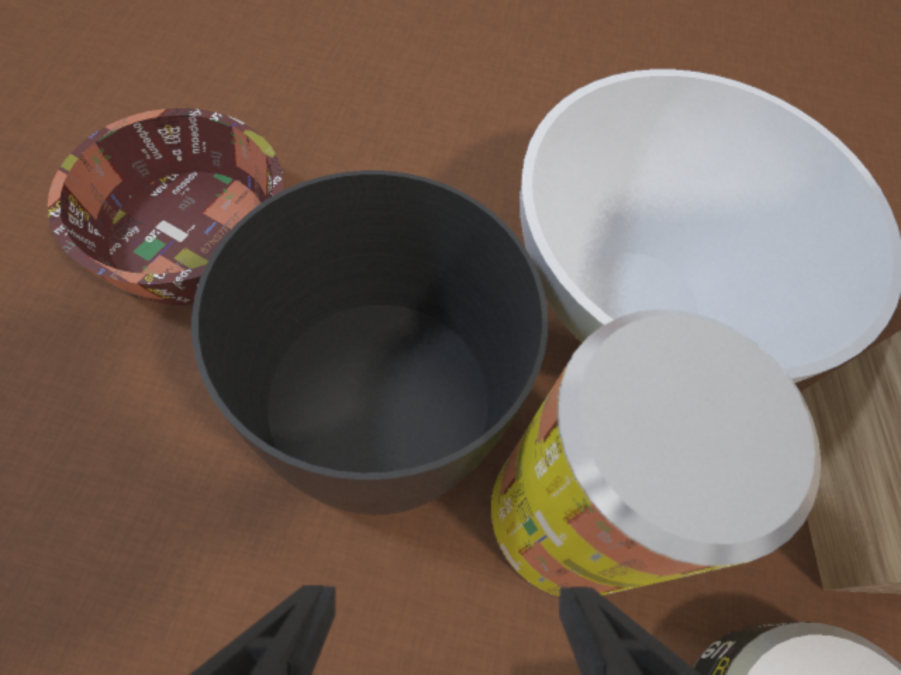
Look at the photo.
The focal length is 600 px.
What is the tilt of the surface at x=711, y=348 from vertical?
90°
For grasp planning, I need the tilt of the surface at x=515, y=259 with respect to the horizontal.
89°
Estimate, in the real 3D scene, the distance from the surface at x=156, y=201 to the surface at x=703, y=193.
27.3 cm
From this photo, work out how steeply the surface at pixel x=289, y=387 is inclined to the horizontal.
0°
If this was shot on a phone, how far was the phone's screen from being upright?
63°
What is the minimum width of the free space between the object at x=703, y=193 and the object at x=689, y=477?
0.6 cm
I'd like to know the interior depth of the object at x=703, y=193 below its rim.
7.6 cm
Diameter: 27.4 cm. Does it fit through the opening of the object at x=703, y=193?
no
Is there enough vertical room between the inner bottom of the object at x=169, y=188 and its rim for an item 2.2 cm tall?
yes
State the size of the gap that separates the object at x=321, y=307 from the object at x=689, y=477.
0.5 cm
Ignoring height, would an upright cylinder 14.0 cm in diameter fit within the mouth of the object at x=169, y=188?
no
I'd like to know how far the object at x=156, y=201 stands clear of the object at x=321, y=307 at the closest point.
2.6 cm
